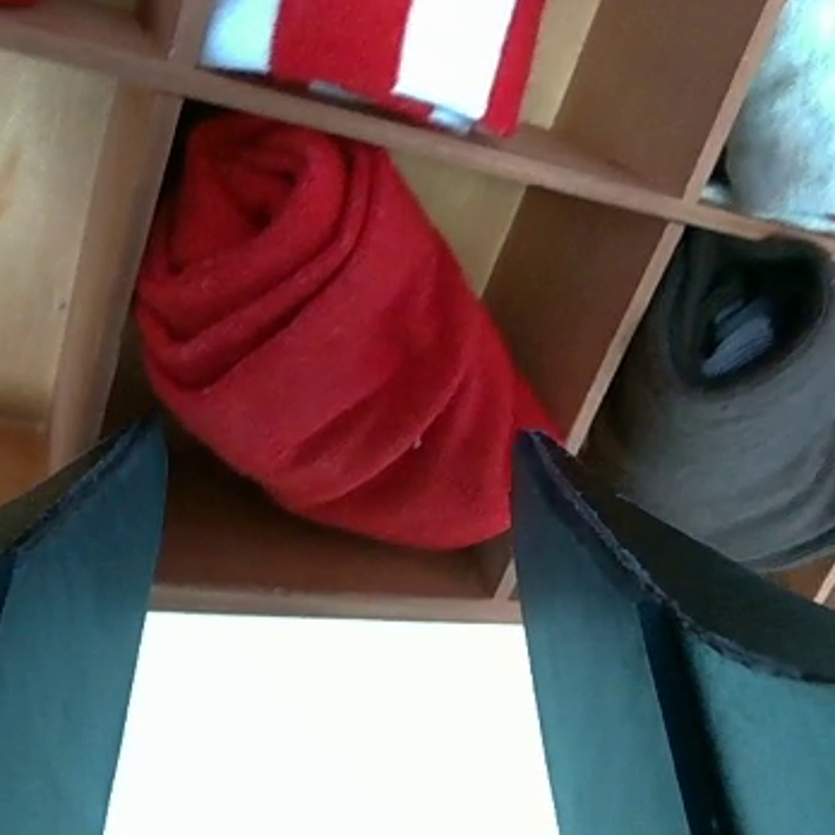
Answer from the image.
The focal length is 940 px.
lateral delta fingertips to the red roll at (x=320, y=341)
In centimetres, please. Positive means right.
-0.2
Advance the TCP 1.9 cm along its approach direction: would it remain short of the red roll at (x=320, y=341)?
no
